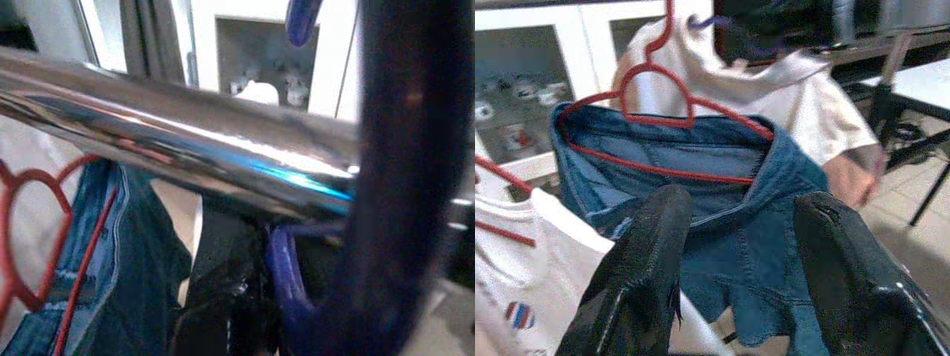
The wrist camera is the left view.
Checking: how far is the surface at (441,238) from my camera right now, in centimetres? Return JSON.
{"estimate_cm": 5}
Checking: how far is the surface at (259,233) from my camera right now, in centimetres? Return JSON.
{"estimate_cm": 7}
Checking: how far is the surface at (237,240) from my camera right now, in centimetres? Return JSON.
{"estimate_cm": 7}
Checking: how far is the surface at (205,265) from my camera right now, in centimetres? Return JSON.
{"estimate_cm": 6}
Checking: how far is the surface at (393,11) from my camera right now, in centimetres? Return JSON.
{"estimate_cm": 5}
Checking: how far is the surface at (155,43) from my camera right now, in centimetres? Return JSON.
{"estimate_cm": 109}
